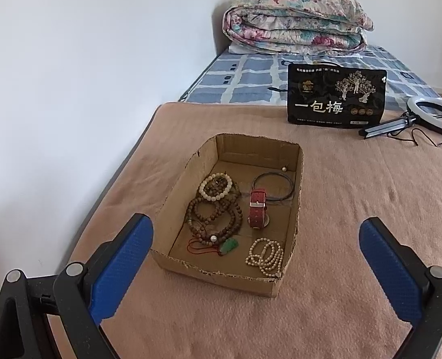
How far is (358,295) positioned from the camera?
264mm

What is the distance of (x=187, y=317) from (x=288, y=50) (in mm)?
1169

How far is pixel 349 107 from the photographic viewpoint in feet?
1.649

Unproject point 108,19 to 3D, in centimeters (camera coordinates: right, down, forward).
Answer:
(-24.0, -30.8, 39.2)

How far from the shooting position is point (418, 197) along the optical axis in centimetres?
35.4

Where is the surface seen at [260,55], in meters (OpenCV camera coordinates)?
(0.180, -0.587, 1.082)

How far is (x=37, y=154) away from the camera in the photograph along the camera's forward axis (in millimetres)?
307

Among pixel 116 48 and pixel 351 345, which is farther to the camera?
pixel 116 48

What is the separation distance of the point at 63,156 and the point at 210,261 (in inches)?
11.34

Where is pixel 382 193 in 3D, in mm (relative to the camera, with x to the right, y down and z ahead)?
(285, 34, 381)

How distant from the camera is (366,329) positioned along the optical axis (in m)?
0.229

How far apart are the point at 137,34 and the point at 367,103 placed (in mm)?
571

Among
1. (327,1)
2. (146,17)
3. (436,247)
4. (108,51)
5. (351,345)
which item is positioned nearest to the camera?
(351,345)

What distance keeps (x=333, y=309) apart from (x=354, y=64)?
1.065 m

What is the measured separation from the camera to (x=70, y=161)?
38.0cm

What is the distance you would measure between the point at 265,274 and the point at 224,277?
7.0 cm

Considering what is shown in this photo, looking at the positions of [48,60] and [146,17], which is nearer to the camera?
[48,60]

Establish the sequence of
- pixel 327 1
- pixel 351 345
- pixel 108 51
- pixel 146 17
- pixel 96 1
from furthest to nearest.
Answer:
pixel 327 1 → pixel 146 17 → pixel 108 51 → pixel 96 1 → pixel 351 345

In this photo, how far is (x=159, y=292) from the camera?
0.309m

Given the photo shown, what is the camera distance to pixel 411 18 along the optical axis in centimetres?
106.2

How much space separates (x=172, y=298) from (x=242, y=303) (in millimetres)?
91

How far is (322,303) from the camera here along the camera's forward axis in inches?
10.66

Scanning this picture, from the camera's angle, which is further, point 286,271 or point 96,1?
point 96,1
